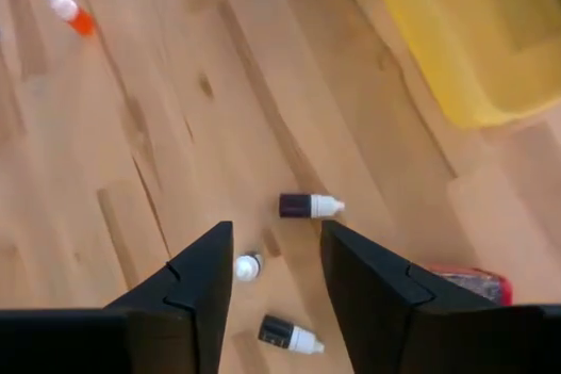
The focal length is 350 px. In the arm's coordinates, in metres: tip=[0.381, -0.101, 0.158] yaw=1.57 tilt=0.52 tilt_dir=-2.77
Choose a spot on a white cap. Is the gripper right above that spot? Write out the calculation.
White cap: pixel (325, 205)
Where the gripper would land: (309, 231)
Error right in the image ≈ 0.013 m
Error up in the image ≈ 0.020 m
Image right, in the arm's axes = (cos(yaw), sin(yaw)) = (cos(1.57), sin(1.57)) = (0.001, 1.000)
Image up, in the arm's axes = (-sin(yaw), cos(yaw)) = (-1.000, 0.001)
Move = error right · image right + error up · image up = 0.013 · (0.001, 1.000) + 0.020 · (-1.000, 0.001) = (-0.020, 0.013) m
Goal = tip + move = (0.381, -0.101) + (-0.020, 0.013) = (0.361, -0.088) m
Distance to move = √((-0.020)² + 0.013²) = 0.024 m
Lined up (within 0.02 m)? 0.024 ≥ 0.02, so no
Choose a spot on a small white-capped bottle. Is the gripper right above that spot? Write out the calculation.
Small white-capped bottle: pixel (249, 261)
Where the gripper would land: (309, 231)
Error right in the image ≈ -0.040 m
Error up in the image ≈ -0.021 m
Image right, in the arm's axes = (cos(yaw), sin(yaw)) = (cos(1.57), sin(1.57)) = (0.001, 1.000)
Image up, in the arm's axes = (-sin(yaw), cos(yaw)) = (-1.000, 0.001)
Move = error right · image right + error up · image up = -0.040 · (0.001, 1.000) + (-0.021) · (-1.000, 0.001) = (0.021, -0.040) m
Goal = tip + move = (0.381, -0.101) + (0.021, -0.040) = (0.402, -0.141) m
Distance to move = √(0.021² + (-0.040)²) = 0.045 m
Lined up (within 0.02 m)? 0.045 ≥ 0.02, so no
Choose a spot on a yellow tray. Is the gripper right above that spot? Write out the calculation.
Yellow tray: pixel (502, 50)
Where the gripper would land: (309, 231)
Error right in the image ≈ 0.150 m
Error up in the image ≈ 0.138 m
Image right, in the arm's axes = (cos(yaw), sin(yaw)) = (cos(1.57), sin(1.57)) = (0.001, 1.000)
Image up, in the arm's axes = (-sin(yaw), cos(yaw)) = (-1.000, 0.001)
Move = error right · image right + error up · image up = 0.150 · (0.001, 1.000) + 0.138 · (-1.000, 0.001) = (-0.138, 0.150) m
Goal = tip + move = (0.381, -0.101) + (-0.138, 0.150) = (0.243, 0.049) m
Distance to move = √((-0.138)² + 0.150²) = 0.204 m
Lined up (within 0.02 m)? 0.204 ≥ 0.02, so no
